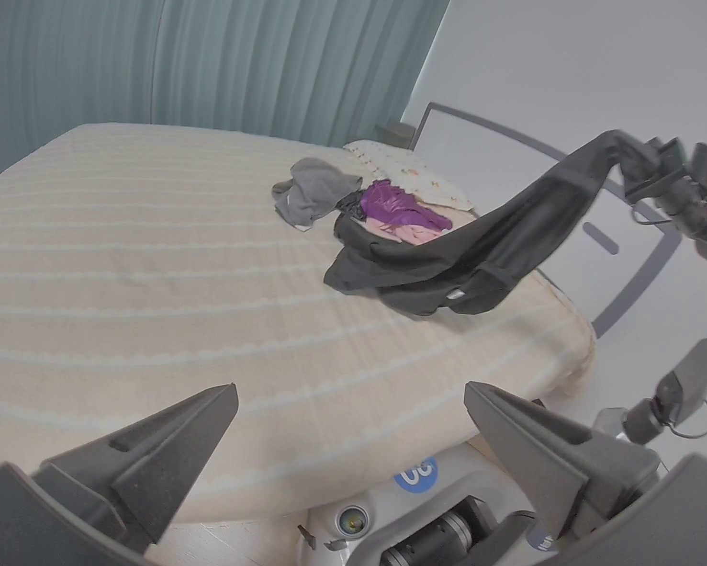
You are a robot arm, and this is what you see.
How much distance separates the camera from pixel [214, 64]?
(1) 484 mm
(2) 976 mm
(3) 119 mm
(4) 240 mm

(2) 976 mm

For this image, is the camera closer to pixel [197, 321] or not, when compared with pixel [433, 52]?
(1) Yes
(2) No

(1) Yes

Is the distance from the camera to pixel [423, 195] greater than the distance to pixel [297, 446]?
(1) No
(2) Yes

(2) Yes

If I drew a straight line from pixel [297, 446] to pixel [423, 195], how long would it be?
(1) 313 mm
(2) 667 mm
(3) 457 mm
(4) 972 mm

(4) 972 mm

Pixel [139, 177] and pixel [401, 120]: which is further from the camera?
(1) pixel [401, 120]
(2) pixel [139, 177]

(1) pixel [401, 120]

Pixel [214, 64] to pixel [197, 321], how far?
(1) 1082 mm
(2) 1561 mm

(2) 1561 mm

